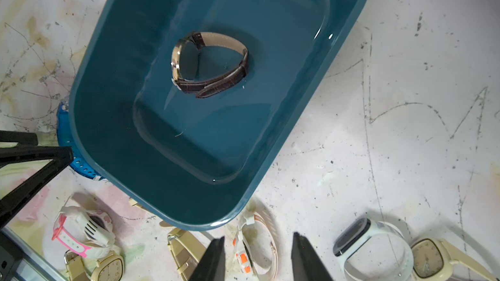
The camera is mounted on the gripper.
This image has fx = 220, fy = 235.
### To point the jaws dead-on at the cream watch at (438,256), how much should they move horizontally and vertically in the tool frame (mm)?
156 mm right and 88 mm down

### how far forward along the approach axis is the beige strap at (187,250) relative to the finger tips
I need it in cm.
10 cm

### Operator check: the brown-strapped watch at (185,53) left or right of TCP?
Left

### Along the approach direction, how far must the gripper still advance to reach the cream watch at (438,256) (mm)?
59 mm

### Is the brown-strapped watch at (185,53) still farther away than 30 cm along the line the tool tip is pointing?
No

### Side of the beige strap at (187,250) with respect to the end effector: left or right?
Left

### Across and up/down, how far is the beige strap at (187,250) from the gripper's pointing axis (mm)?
78 mm left and 135 mm down

